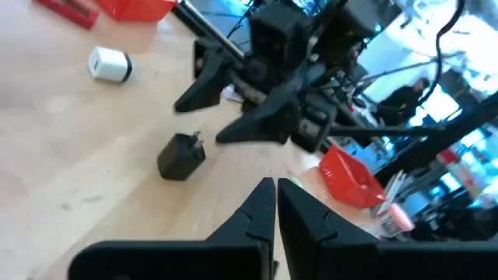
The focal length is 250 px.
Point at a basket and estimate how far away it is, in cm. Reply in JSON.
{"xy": [353, 185], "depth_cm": 48.8}
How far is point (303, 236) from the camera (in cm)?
6.8
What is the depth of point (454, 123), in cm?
54.7
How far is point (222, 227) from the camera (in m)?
0.066
